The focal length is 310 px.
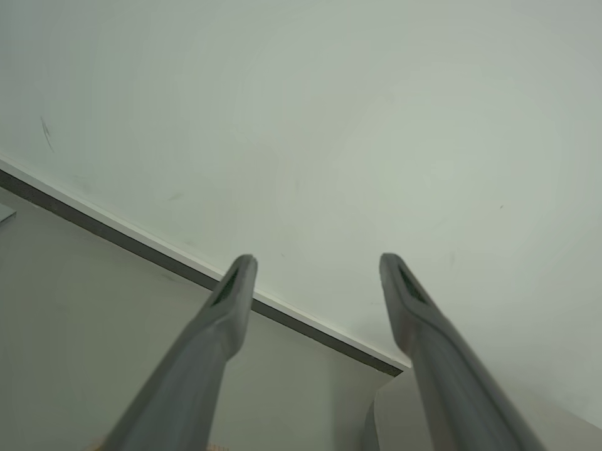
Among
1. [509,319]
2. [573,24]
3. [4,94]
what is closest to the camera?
[573,24]

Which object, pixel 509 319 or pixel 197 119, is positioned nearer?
pixel 197 119

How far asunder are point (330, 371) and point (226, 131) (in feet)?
2.194

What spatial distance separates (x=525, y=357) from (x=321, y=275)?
0.750 m

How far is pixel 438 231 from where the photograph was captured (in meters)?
0.702

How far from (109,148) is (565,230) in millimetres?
1030

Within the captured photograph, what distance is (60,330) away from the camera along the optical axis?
52.4cm

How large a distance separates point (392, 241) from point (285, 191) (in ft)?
0.919

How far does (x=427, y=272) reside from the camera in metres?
0.761

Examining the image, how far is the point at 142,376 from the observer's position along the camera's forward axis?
1.788 feet

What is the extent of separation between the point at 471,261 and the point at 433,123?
36.9 centimetres

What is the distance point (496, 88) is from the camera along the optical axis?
55.2 centimetres

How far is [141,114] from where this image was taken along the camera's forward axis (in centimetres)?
58.7

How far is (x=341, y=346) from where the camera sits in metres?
0.891

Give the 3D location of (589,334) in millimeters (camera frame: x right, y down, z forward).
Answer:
(887, 336, 859)

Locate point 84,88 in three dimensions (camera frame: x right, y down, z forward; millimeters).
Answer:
(-395, -252, 565)

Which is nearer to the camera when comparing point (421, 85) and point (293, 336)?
point (421, 85)

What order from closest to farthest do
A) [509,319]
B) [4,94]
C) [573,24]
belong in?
[573,24]
[4,94]
[509,319]

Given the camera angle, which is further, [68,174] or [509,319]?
[509,319]

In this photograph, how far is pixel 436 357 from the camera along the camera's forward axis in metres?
0.065

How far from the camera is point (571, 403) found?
103.7 cm

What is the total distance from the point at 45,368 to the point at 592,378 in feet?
5.088

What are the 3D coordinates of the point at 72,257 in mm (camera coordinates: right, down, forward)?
(-479, 68, 640)
